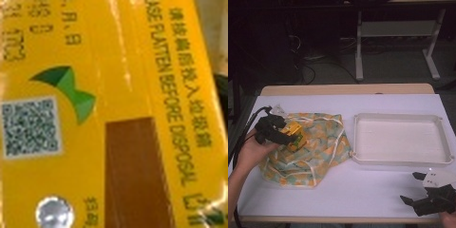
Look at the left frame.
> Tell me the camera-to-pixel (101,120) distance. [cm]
8.1cm
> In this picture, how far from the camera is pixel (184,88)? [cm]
8.5cm
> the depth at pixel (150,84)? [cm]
8.4cm
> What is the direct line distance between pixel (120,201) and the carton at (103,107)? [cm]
1.6cm
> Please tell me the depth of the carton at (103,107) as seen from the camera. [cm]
8.1cm
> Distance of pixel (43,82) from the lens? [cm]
8.0cm
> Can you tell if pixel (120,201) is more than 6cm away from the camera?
Yes
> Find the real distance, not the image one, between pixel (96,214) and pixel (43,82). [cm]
2.4cm
